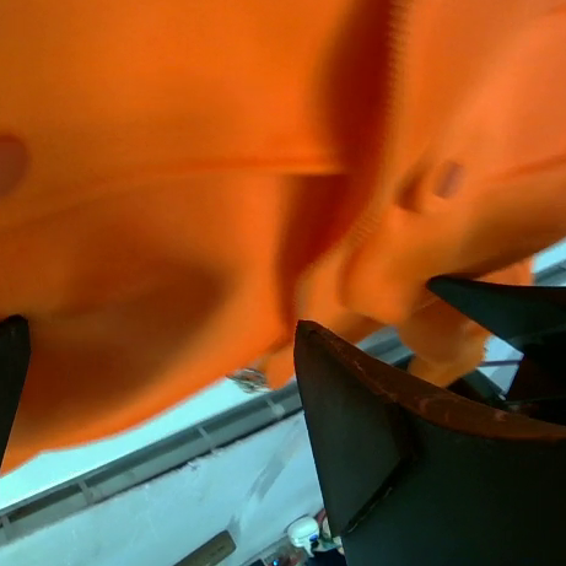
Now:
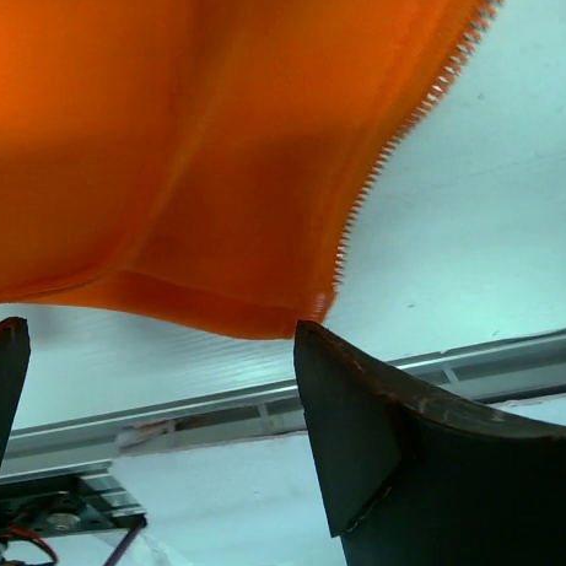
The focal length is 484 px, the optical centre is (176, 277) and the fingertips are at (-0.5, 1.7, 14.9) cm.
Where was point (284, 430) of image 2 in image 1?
[103, 497]
